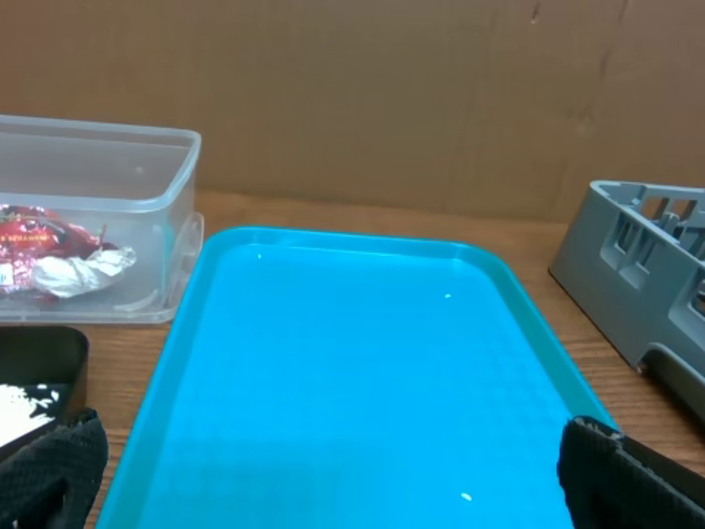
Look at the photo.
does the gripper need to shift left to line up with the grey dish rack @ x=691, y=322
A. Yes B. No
B

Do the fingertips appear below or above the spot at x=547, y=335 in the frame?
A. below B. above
A

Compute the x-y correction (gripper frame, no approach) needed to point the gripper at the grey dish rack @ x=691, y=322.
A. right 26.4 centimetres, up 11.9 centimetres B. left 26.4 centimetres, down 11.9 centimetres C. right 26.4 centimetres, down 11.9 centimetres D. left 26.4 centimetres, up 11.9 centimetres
C

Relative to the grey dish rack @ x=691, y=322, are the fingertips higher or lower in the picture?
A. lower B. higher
A

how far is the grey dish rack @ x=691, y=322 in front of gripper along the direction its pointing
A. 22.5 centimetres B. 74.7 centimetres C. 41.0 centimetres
A

